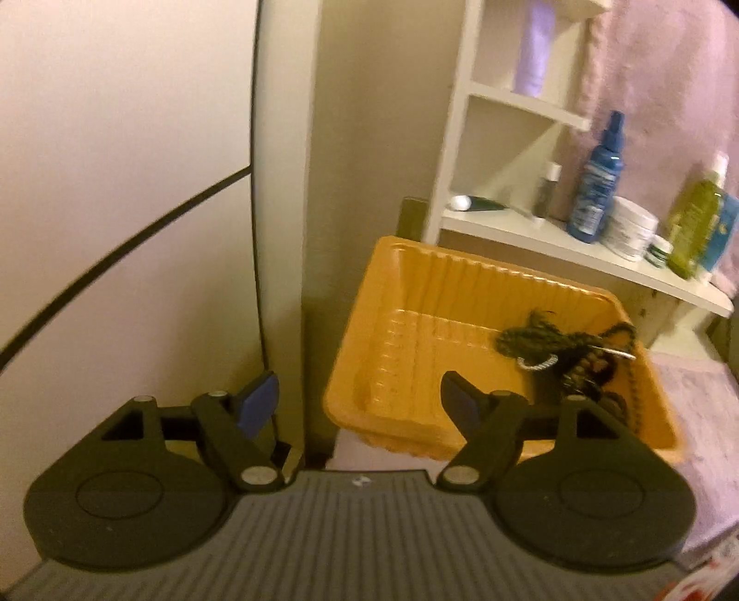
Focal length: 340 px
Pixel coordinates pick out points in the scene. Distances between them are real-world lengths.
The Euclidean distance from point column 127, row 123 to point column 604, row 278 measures 0.53 metres.
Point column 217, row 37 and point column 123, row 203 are 0.18 metres apart.
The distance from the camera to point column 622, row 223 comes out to 0.28 metres.
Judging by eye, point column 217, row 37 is 0.23 metres from the camera.
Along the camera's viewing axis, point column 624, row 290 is 0.36 metres out.
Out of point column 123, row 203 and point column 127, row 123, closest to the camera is point column 127, row 123.
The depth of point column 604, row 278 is 0.36 metres.
